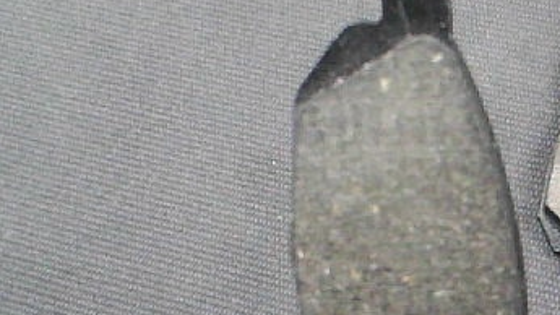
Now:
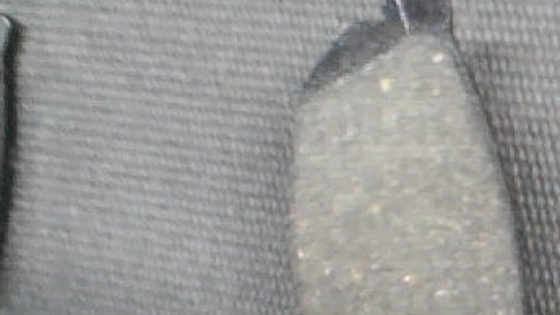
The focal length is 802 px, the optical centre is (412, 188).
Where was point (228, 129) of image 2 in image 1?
out of view
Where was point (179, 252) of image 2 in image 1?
[204, 48]
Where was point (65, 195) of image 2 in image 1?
[148, 17]
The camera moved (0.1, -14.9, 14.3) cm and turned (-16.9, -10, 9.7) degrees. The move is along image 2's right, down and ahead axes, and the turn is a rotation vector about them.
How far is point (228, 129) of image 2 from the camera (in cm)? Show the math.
Same point in image 1: out of view, so can't triangulate
Depth ≈ 15.2 cm
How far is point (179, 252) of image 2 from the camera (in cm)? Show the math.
Same point in image 1: (204, 48)
Lens distortion: small
Without the rotation = (204, 48) rotated by (16.9, 10, -9.7) degrees = (294, -178)
Parallax in y = -178 - 252 = -430 px
Pixels from centre = -178 - 188 = -366 px
Depth = (focal length * move down - pixels from centre * move ahead) / parallax = (802 * (-14.9) - (-366) * 14.3) / (-430) = (-11949.8 - (-5233.8)) / (-430) = -6716 / (-430) = 15.6 cm
